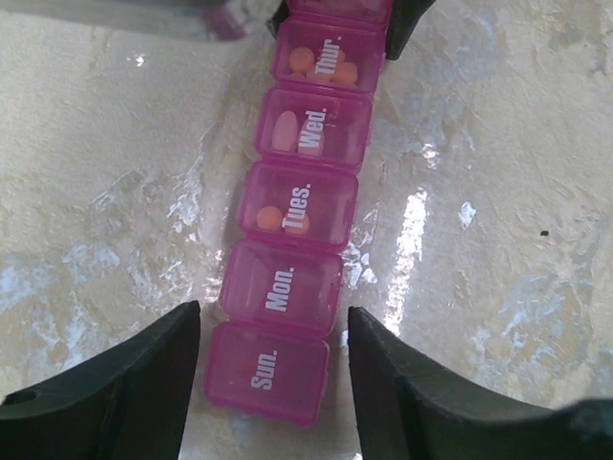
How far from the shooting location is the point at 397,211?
0.17 m

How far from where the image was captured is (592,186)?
182mm

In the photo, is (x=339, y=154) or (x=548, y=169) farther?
(x=548, y=169)

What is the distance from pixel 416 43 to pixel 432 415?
168mm

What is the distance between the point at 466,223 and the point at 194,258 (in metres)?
0.11

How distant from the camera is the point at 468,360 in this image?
167 mm

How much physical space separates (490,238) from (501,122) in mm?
50

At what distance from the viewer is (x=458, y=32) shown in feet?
0.62

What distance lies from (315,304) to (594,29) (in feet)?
0.57

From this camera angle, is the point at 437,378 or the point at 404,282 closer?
the point at 437,378

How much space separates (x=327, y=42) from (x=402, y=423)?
0.14 metres

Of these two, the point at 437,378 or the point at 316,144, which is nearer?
the point at 437,378

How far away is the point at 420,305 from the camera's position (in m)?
0.17

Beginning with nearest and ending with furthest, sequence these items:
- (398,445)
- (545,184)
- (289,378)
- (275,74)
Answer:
(398,445), (289,378), (275,74), (545,184)

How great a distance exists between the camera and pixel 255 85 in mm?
181

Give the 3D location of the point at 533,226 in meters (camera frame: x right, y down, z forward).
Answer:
(0.093, -0.001, 0.177)

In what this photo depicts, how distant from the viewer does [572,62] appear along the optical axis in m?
0.19

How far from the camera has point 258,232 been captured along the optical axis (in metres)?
0.15

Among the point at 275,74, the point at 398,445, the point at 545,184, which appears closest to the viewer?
the point at 398,445

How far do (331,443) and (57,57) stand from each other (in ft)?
0.63

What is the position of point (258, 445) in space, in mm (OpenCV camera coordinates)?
(-18, 80, 157)

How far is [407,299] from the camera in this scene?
16.9 cm

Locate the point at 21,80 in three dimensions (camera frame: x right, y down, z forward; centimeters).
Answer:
(-11.8, -6.2, 17.6)
